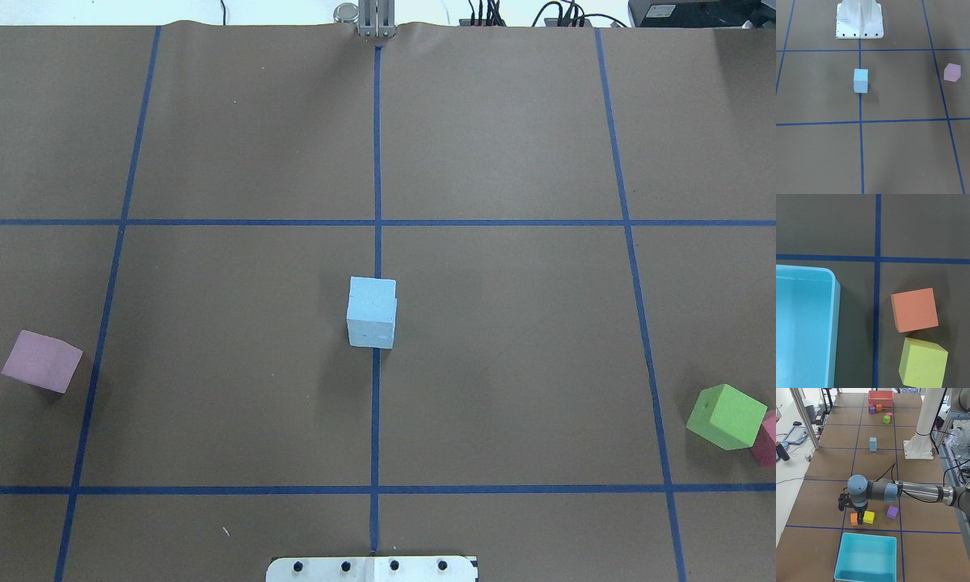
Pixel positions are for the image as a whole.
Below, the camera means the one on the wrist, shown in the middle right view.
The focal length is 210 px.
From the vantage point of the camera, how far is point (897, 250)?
0.378 metres

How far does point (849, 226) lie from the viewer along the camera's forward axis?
37.9cm

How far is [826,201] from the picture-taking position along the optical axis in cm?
38.0

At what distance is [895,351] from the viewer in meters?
0.376

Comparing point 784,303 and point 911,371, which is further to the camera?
point 784,303

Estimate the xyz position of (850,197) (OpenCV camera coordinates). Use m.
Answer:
(-0.041, -0.171, 0.380)

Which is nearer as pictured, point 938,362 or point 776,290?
point 938,362

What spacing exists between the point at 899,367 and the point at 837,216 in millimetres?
299

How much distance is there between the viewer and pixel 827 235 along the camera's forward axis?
1.245ft

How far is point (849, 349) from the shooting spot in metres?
0.377

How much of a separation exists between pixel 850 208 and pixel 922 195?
136 millimetres

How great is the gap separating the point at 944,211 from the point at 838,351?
32.5 cm

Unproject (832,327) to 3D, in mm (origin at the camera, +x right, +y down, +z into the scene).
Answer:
(-57, 52, 291)

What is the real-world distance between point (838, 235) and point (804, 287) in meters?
0.114

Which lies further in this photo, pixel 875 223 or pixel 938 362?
pixel 875 223

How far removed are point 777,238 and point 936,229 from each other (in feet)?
0.959

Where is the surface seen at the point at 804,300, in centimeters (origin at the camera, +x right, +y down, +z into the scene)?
(-12.3, 1.7, 37.7)

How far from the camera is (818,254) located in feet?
1.245

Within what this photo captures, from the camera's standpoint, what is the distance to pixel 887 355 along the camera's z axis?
37.6 centimetres

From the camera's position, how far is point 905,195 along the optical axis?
1.243ft
